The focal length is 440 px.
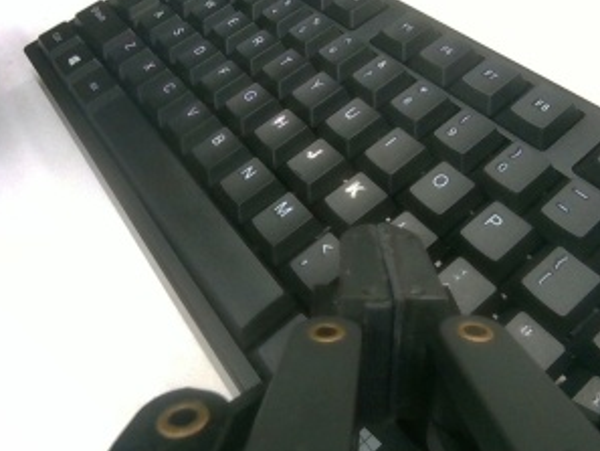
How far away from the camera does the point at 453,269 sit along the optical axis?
0.10 m

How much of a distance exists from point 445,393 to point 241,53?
0.14 metres

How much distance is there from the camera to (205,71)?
6.61 inches

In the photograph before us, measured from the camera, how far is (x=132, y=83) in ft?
0.57

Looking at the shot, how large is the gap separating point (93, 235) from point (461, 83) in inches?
5.34

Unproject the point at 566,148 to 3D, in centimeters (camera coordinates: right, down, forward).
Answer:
(7.5, -2.2, 11.7)

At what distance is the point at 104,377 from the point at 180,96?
9.7 cm

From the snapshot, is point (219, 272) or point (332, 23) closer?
point (219, 272)

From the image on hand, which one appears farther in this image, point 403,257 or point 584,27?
point 584,27

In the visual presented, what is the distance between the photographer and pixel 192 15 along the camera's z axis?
0.618 feet

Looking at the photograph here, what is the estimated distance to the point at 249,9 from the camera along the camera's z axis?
0.598ft

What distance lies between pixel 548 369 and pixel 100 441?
11.6 cm

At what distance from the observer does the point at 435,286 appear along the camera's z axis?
7.5 cm

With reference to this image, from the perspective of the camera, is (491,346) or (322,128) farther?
(322,128)

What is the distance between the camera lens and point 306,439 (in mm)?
48

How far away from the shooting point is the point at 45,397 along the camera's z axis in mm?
133

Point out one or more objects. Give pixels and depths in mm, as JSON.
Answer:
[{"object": "black keyboard", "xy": [415, 110], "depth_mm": 133}]

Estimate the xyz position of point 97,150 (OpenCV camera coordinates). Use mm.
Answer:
(-72, -27, 165)
